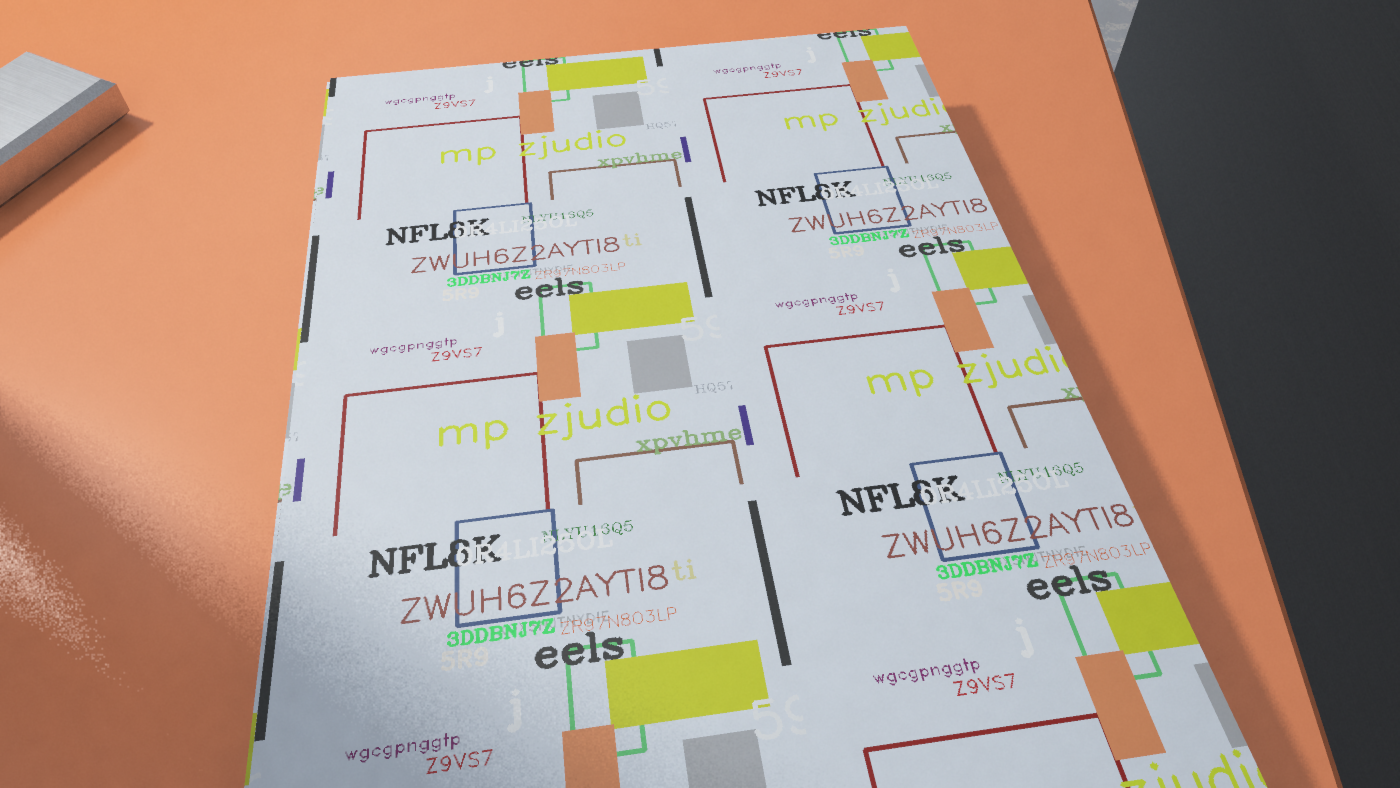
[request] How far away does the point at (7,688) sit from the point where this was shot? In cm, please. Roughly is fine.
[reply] 18 cm
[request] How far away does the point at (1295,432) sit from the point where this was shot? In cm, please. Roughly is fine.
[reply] 73 cm
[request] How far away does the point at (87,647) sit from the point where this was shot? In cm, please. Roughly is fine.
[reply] 18 cm
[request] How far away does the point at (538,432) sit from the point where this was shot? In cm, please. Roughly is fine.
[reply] 19 cm
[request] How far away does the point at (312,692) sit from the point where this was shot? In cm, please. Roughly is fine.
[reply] 16 cm
